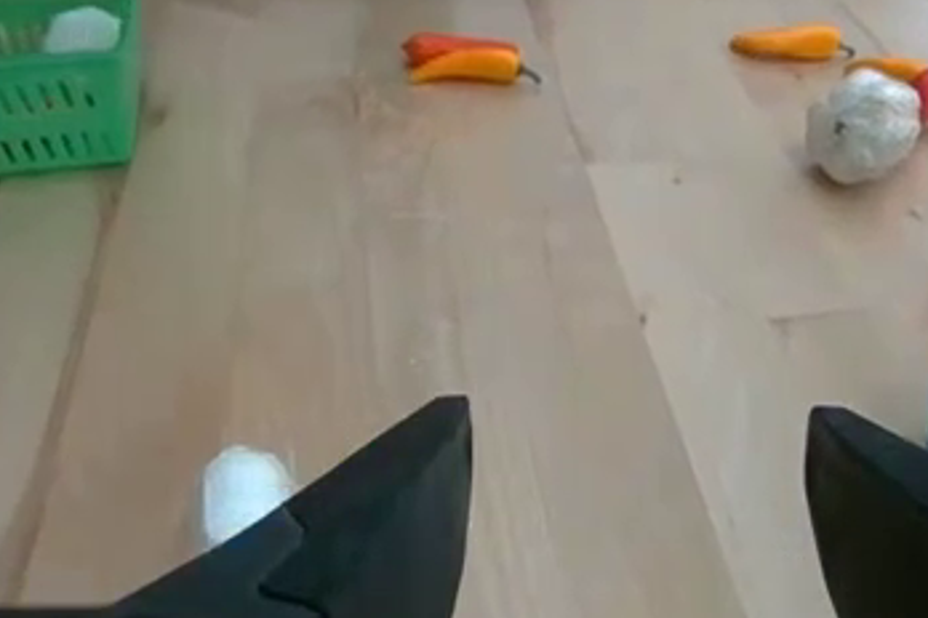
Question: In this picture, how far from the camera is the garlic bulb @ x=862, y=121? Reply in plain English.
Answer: The garlic bulb @ x=862, y=121 appears at a camera distance of 35.2 cm.

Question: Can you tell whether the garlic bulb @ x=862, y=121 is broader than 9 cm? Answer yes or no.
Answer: No.

